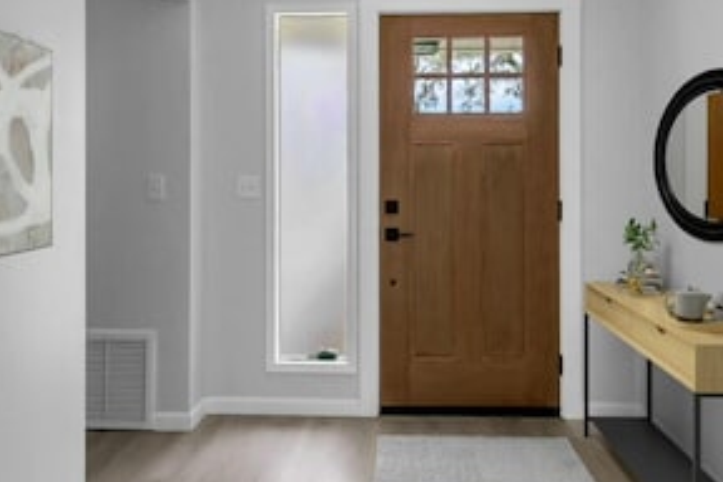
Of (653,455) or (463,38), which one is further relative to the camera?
(463,38)

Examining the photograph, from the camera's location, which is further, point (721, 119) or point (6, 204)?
point (721, 119)

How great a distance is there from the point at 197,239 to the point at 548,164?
1899mm

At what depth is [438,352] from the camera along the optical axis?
4.56 metres

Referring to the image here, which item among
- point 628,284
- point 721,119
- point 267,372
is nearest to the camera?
point 721,119

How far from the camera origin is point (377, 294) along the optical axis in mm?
4474

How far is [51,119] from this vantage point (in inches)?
102

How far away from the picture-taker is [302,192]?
4531mm

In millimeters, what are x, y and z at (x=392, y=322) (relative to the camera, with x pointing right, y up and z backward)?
(173, -428, -4542)

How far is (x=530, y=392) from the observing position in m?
4.55

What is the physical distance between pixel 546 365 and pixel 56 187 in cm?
284

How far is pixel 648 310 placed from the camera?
329 cm

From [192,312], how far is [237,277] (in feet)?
1.06

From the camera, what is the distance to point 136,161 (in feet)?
13.9

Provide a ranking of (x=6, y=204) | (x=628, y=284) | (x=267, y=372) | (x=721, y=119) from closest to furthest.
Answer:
(x=6, y=204)
(x=721, y=119)
(x=628, y=284)
(x=267, y=372)

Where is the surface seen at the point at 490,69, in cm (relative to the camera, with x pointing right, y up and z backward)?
(70, 94, -442)

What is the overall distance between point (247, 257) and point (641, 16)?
2.44 metres

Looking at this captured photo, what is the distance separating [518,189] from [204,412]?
2046mm

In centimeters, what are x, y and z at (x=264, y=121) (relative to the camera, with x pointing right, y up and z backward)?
(-51, 64, -440)

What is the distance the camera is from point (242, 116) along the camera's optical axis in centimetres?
440

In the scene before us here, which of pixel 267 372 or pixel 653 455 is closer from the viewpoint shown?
pixel 653 455

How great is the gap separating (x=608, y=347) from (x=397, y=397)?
115 cm

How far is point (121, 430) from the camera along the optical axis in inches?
171
